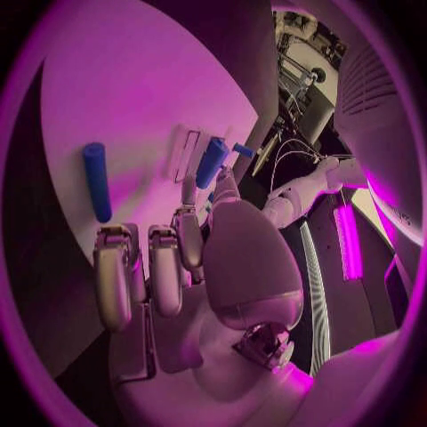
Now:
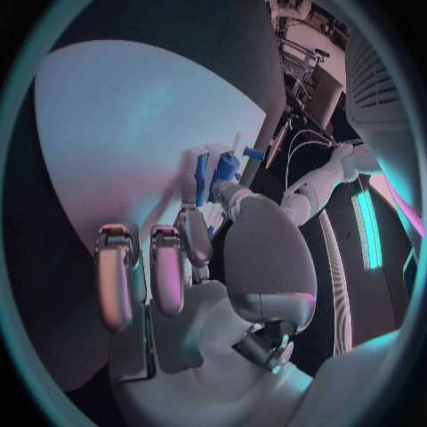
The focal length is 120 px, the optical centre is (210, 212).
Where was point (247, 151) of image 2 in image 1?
[237, 147]
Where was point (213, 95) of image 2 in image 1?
[211, 78]
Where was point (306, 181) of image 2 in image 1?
[290, 187]
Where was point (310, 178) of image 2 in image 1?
[294, 184]
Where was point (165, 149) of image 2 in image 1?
[159, 115]
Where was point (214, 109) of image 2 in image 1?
[211, 92]
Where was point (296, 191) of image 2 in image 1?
[280, 195]
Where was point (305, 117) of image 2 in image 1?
[295, 130]
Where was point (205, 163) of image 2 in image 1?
[196, 141]
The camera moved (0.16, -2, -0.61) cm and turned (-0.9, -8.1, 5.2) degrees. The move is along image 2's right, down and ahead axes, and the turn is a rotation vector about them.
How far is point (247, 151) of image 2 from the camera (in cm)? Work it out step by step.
Match in image 1: (237, 147)
Lens distortion: too large to triangulate
Estimated depth ~ 23.8 cm
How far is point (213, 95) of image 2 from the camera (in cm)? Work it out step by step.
Match in image 1: (211, 78)
Lens distortion: too large to triangulate
Estimated depth ~ 9.9 cm
